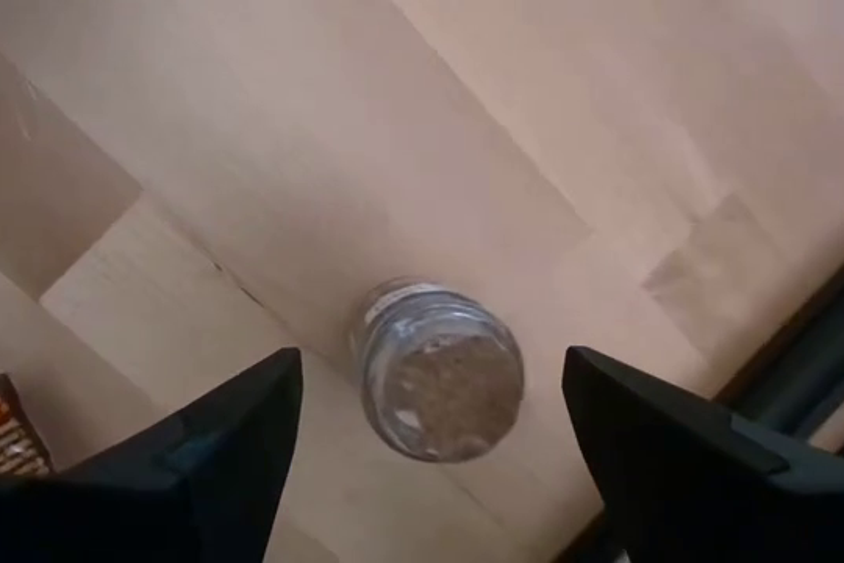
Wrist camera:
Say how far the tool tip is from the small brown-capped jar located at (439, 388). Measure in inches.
0.4 in
